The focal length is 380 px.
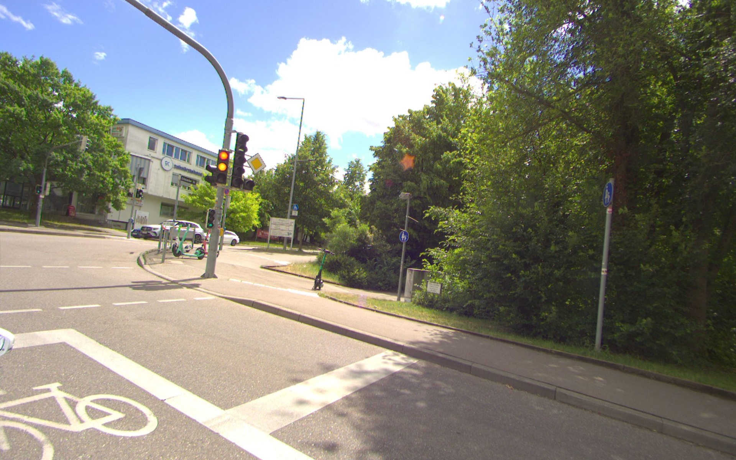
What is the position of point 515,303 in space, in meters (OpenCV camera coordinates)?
(3.11, 1.29, 8.11)

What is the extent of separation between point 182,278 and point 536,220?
822 cm

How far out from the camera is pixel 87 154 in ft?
94.8

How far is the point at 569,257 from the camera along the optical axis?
7.59 meters

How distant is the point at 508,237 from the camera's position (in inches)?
315

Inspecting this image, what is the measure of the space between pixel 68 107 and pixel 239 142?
93.1 ft

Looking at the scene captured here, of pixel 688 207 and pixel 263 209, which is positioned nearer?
pixel 688 207

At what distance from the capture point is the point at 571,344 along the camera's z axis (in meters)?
7.44

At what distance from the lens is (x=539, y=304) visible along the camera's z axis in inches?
308

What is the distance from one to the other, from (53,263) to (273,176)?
1753 centimetres

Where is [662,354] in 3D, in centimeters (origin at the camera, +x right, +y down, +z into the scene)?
(567, 212, 732)

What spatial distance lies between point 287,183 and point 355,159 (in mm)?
10327

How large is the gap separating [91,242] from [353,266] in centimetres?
1169

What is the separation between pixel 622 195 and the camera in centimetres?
877

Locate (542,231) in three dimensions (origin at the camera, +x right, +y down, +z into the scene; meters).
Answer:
(3.45, -0.17, 7.55)

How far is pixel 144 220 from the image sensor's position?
36660 millimetres

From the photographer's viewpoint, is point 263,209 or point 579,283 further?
point 263,209

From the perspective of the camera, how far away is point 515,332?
8.39m

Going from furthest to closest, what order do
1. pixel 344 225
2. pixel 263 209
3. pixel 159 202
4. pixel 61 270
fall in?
pixel 263 209 > pixel 159 202 > pixel 344 225 > pixel 61 270

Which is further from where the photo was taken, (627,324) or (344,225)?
(344,225)

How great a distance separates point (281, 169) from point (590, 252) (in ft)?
70.2

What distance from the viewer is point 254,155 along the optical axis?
10.2 metres

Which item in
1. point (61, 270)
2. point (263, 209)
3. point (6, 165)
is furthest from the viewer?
point (263, 209)
